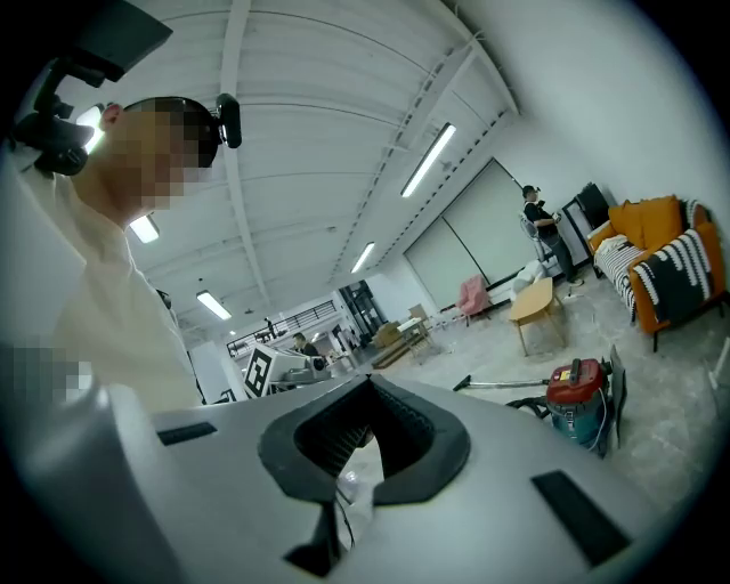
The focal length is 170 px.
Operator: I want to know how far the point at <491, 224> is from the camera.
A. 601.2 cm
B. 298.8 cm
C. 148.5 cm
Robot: B
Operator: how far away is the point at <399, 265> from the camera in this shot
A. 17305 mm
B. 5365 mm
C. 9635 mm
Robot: B
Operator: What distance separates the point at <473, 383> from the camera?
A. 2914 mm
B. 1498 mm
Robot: B
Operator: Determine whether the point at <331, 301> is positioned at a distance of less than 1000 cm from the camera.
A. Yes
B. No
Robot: A
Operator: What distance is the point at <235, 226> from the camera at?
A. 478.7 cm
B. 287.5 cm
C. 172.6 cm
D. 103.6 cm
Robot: C
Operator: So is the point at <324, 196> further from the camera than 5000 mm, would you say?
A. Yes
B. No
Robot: B
